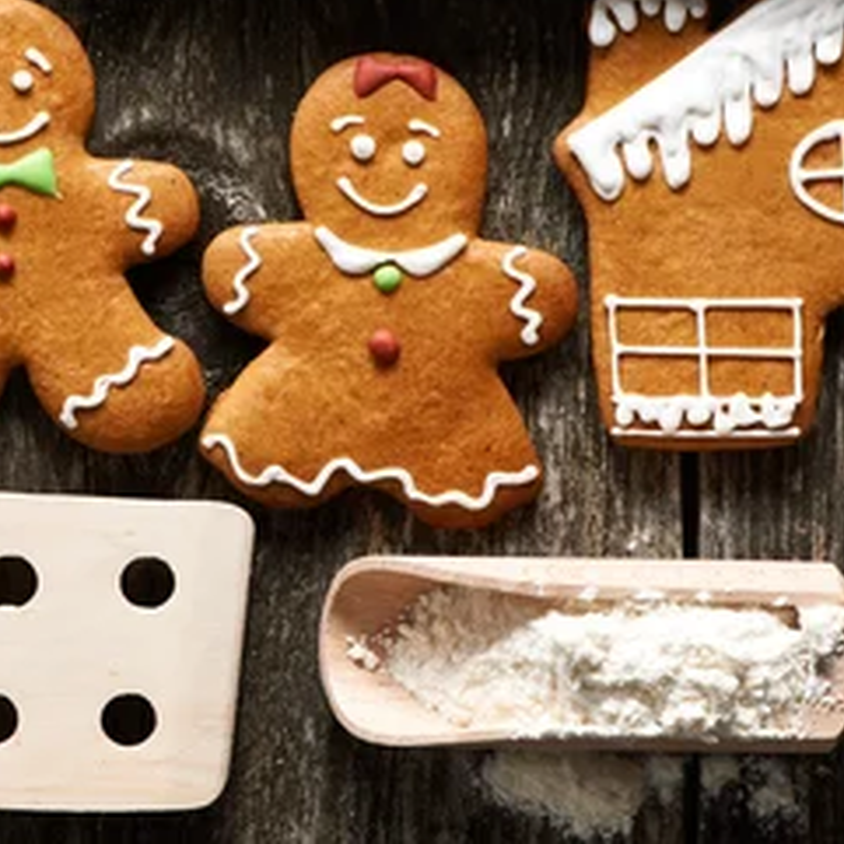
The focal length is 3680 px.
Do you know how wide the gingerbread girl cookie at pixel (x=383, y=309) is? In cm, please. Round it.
7 cm

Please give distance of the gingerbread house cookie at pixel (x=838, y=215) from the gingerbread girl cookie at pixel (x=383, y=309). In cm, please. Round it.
9 cm

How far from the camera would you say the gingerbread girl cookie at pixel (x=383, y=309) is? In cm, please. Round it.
70 cm

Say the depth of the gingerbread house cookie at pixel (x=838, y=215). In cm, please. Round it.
70 cm

